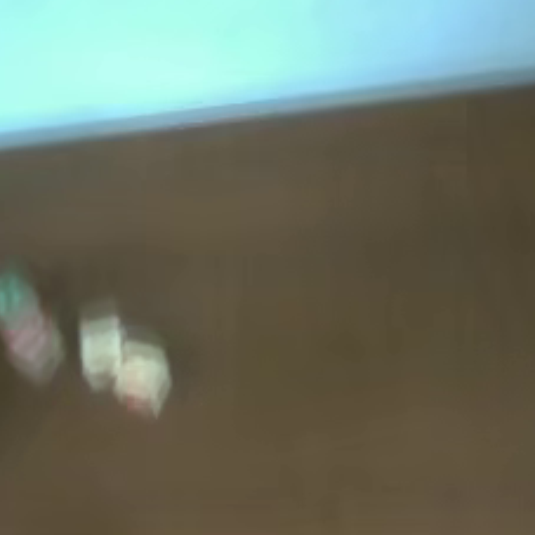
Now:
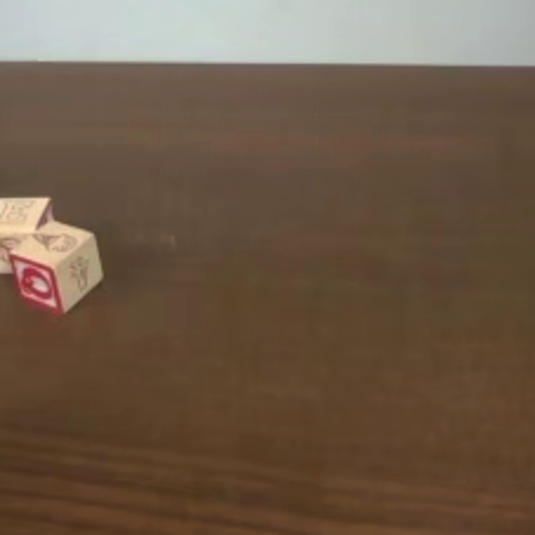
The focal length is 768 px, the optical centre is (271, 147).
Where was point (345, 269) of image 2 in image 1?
[333, 343]
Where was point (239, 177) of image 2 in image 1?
[242, 260]
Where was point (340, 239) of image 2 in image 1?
[326, 314]
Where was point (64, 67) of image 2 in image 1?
[71, 145]
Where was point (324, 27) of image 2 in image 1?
[277, 83]
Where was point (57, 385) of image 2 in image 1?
[172, 476]
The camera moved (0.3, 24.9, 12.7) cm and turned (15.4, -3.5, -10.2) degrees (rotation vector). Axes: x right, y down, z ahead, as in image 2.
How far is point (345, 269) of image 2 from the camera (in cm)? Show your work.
Same point in image 1: (333, 343)
Lens distortion: small
Without the rotation = (333, 343) rotated by (-15.4, 3.5, 10.2) degrees = (330, 600)
Shift in y = 600 - 269 = 331 px
Pixels from centre = 600 - 147 = 453 px
Depth = (focal length * move down - pixels from centre * move ahead) / shift = (768 * 24.9 - 453 * 12.7) / 331 = (19123.2 - 5753.1) / 331 = 13370.1 / 331 = 40.4 cm
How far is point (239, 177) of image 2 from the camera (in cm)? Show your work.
Same point in image 1: (242, 260)
Lens distortion: small
Without the rotation = (242, 260) rotated by (-15.4, 3.5, 10.2) degrees = (248, 480)
Shift in y = 480 - 177 = 303 px
Pixels from centre = 480 - 147 = 333 px
Depth = (focal length * move down - pixels from centre * move ahead) / shift = (768 * 24.9 - 333 * 12.7) / 303 = (19123.2 - 4229.1) / 303 = 14894.1 / 303 = 49.2 cm
